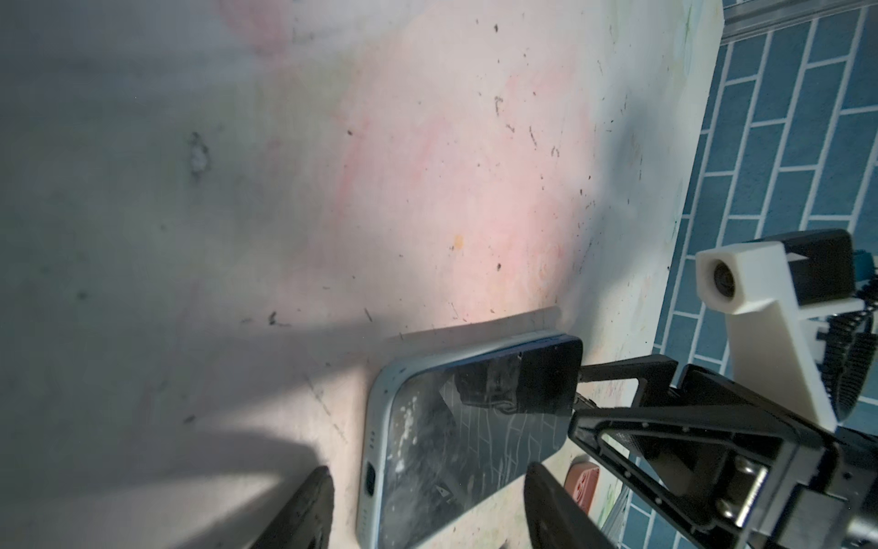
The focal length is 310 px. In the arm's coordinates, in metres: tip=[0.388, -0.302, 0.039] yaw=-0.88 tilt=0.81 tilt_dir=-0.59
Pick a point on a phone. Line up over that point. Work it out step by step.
Phone: pixel (468, 412)
Where the gripper would land: (397, 456)
Gap right in the image ≈ 0.034 m
Gap up in the image ≈ 0.000 m
Image right, in the arm's axes = (cos(yaw), sin(yaw)) = (cos(-0.88), sin(-0.88)) = (0.637, -0.771)
Image up, in the arm's axes = (-sin(yaw), cos(yaw)) = (0.771, 0.637)
Move = gap right × image right + gap up × image up = 0.034 × (0.637, -0.771) + 0.000 × (0.771, 0.637) = (0.022, -0.026) m
Target = tip + move = (0.388, -0.302) + (0.022, -0.026) = (0.410, -0.328) m
Distance to move = √(0.022² + (-0.026)²) = 0.034 m
Lined up already (within 0.02 m)? 0.034 ≥ 0.02, so no
